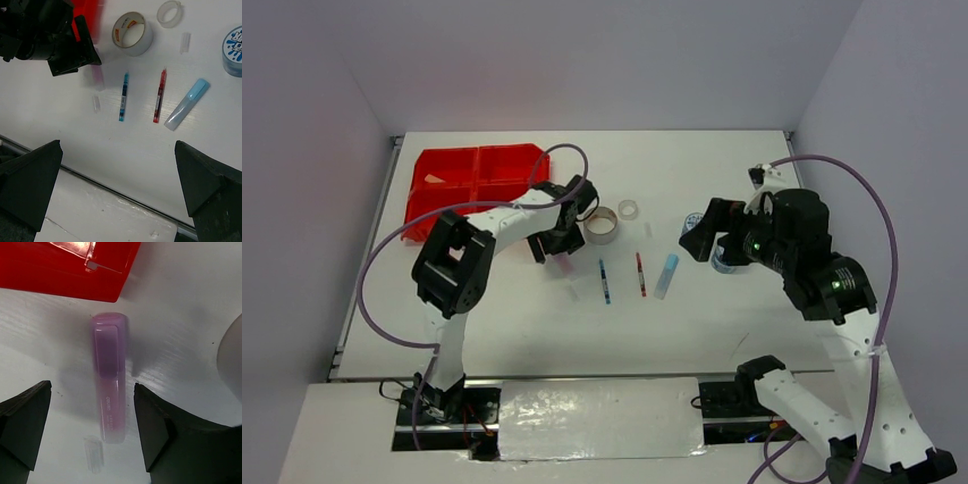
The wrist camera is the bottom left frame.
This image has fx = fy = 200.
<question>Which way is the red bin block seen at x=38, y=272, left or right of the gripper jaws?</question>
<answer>The lateral correction needed for the red bin block seen at x=38, y=272 is to the left.</answer>
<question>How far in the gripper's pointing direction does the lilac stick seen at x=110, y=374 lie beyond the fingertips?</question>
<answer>The approach depth from the fingertips to the lilac stick seen at x=110, y=374 is about 0.009 m.</answer>
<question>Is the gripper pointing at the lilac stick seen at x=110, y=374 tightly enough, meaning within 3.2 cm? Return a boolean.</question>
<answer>True</answer>
